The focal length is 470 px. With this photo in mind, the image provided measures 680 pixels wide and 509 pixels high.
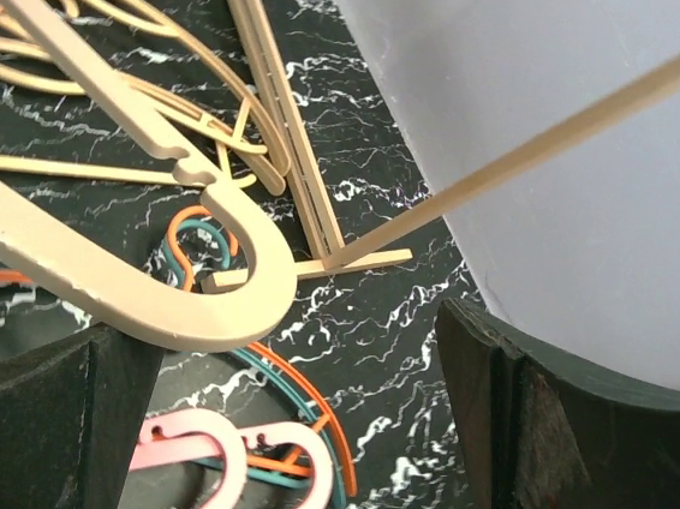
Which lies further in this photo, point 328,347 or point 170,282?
point 328,347

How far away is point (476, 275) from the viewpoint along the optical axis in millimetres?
699

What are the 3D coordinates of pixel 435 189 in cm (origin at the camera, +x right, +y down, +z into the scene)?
(14.2, -9.8, 70.8)

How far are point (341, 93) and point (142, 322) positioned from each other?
1.936 feet

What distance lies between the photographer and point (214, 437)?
330 mm

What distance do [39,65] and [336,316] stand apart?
0.348 metres

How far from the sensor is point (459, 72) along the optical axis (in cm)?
65.5

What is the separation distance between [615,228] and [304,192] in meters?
0.385

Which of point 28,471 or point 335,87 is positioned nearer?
point 28,471

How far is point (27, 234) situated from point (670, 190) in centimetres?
62.8

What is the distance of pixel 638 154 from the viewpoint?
552 mm

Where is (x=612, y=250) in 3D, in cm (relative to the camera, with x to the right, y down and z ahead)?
(33.6, -0.5, 58.9)

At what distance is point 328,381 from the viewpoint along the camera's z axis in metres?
0.455

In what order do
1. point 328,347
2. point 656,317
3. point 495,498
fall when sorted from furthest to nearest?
point 656,317 > point 328,347 > point 495,498

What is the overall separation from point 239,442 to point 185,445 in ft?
0.125

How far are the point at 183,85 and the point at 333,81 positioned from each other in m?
0.241

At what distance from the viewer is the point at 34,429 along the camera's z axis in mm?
76

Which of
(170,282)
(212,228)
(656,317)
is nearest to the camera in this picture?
(170,282)

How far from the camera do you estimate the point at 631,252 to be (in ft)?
1.892

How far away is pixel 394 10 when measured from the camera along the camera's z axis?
2.277ft

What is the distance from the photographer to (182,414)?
0.320m

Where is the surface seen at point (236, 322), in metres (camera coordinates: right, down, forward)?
(-0.029, 0.019, 0.129)

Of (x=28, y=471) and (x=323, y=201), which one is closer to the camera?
(x=28, y=471)
